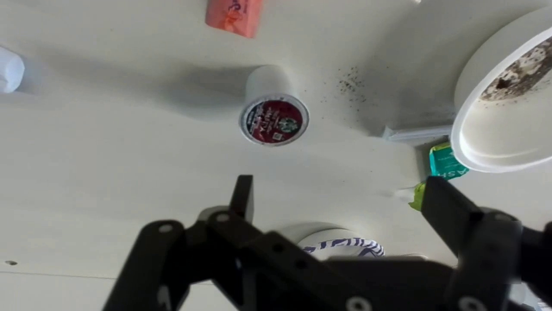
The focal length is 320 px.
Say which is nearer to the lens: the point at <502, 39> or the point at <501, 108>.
It looks like the point at <502, 39> is nearer.
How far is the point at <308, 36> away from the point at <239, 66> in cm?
Around 5.5 centimetres, point to point.
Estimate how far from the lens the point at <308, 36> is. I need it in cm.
That's 22.6 centimetres.
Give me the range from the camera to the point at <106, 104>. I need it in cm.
24.8 centimetres from the camera.
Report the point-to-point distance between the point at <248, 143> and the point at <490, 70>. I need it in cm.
Just about 19.6 centimetres.
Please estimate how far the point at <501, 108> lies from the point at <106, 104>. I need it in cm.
Roughly 34.9 centimetres in a straight line.
